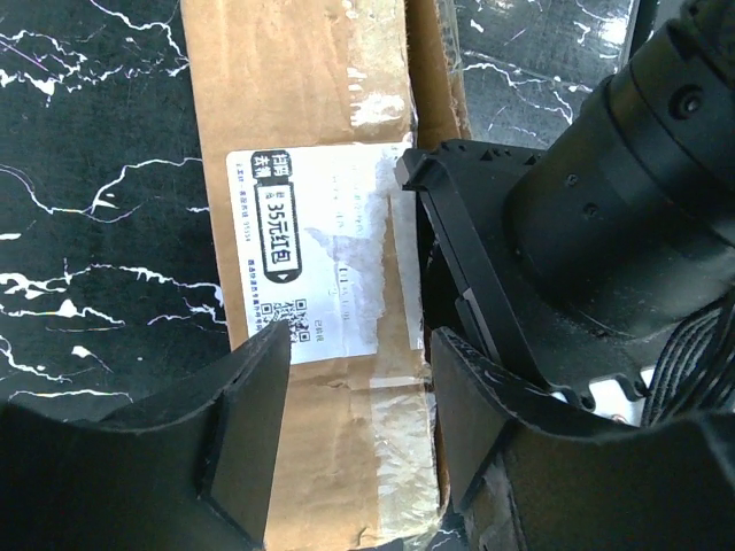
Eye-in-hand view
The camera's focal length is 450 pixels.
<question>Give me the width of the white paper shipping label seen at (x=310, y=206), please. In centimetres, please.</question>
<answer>5.0 cm</answer>
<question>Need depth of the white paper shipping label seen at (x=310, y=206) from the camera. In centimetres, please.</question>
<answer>15.2 cm</answer>
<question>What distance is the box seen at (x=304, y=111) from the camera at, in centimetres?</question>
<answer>14.6 cm</answer>
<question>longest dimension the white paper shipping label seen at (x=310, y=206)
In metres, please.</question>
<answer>0.074 m</answer>
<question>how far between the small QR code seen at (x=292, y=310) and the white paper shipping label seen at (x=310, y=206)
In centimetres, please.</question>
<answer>3.7 cm</answer>
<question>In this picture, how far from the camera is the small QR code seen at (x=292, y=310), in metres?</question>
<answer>0.157 m</answer>
